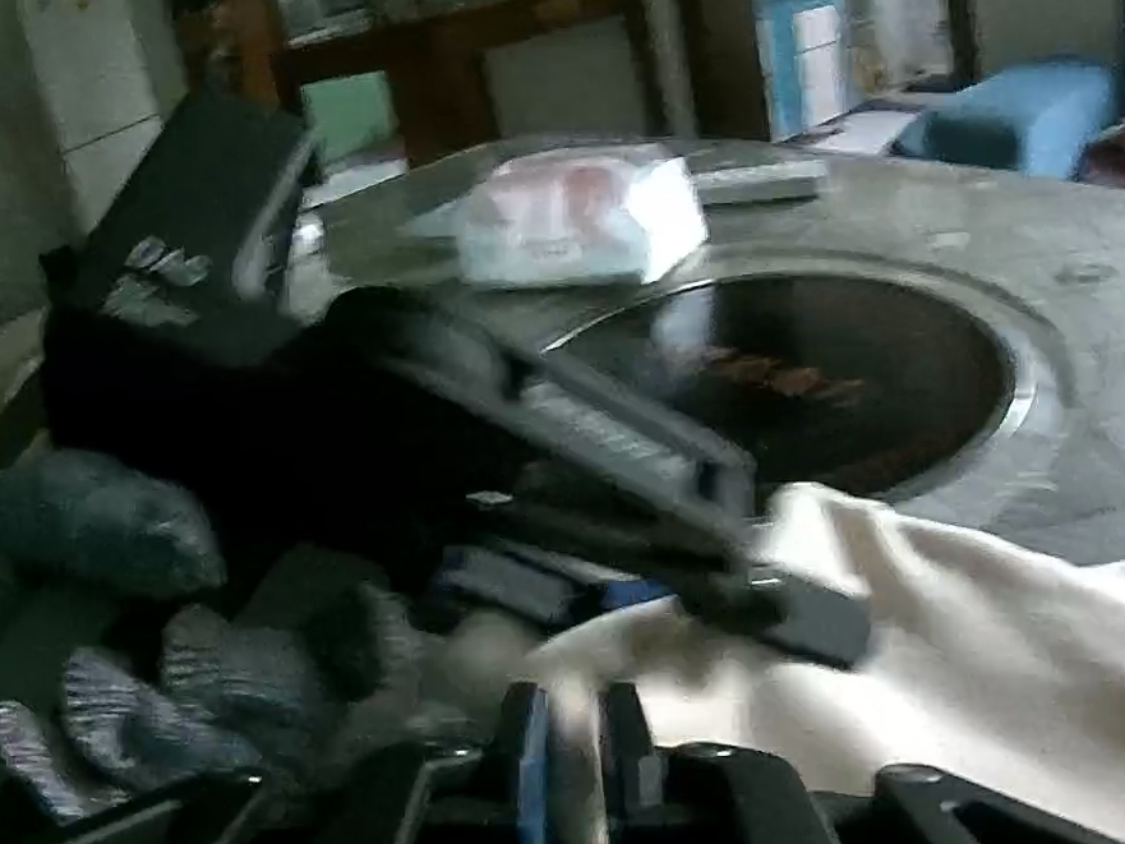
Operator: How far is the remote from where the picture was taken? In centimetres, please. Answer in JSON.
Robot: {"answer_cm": 63.1}
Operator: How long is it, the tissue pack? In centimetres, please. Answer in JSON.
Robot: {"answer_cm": 15.3}
